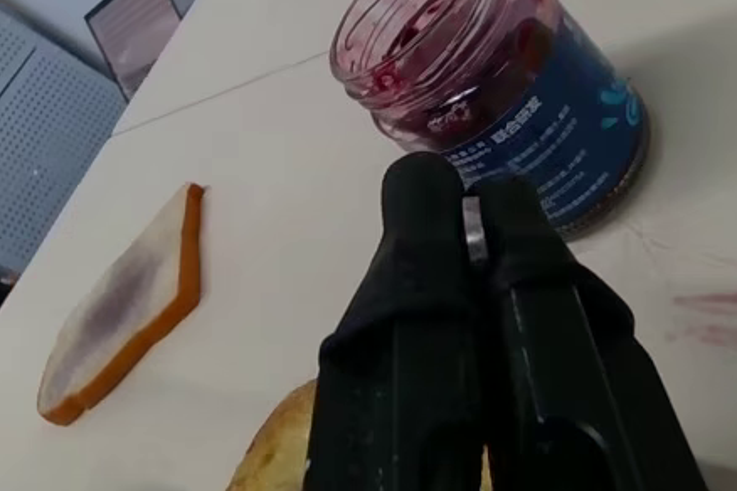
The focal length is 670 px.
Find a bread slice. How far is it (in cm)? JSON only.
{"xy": [148, 291], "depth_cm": 37.0}
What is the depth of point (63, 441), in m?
0.367
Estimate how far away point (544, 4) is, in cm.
16.4
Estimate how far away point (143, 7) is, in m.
1.083
